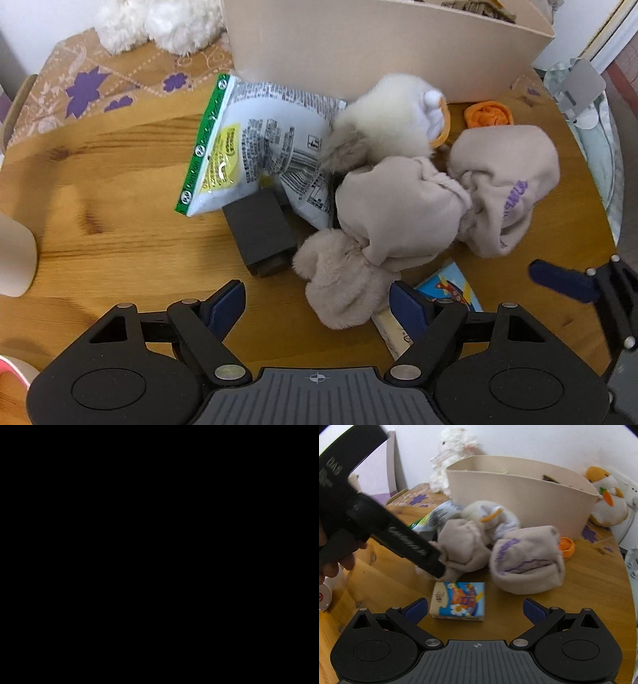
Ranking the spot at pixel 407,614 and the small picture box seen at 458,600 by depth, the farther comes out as the small picture box seen at 458,600.
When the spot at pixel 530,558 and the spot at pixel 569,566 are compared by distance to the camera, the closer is the spot at pixel 530,558.
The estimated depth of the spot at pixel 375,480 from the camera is 47.8cm.
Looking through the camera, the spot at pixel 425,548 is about 13.6cm away.
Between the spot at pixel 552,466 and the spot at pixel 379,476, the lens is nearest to the spot at pixel 552,466.
